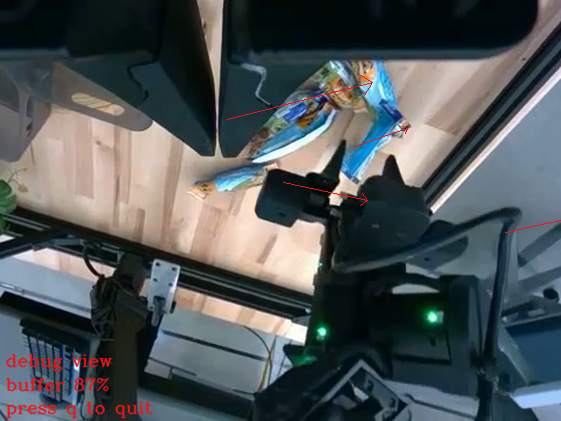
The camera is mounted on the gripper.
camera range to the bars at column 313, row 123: 43 cm
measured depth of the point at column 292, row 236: 61 cm
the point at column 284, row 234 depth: 61 cm
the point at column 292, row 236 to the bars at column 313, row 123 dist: 23 cm
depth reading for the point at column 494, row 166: 148 cm
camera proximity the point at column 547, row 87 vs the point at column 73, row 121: the point at column 547, row 87
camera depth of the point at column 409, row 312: 26 cm
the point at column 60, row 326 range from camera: 81 cm
